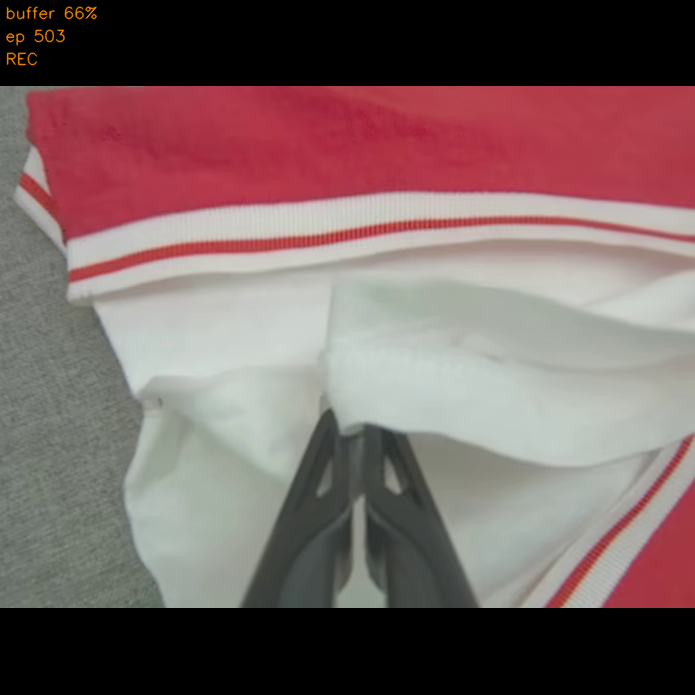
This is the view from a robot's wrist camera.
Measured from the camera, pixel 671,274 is 146 millimeters away.
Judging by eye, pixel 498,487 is 129 millimeters from the camera.
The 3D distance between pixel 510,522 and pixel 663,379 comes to 51 millimeters.
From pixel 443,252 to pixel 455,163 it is 26 millimeters.
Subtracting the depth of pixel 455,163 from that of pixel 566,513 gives -25 millimeters.
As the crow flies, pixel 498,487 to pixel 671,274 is 73 millimeters.
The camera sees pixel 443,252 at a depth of 151 millimeters.
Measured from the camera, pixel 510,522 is 129 millimeters away.
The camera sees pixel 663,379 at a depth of 134 millimeters.
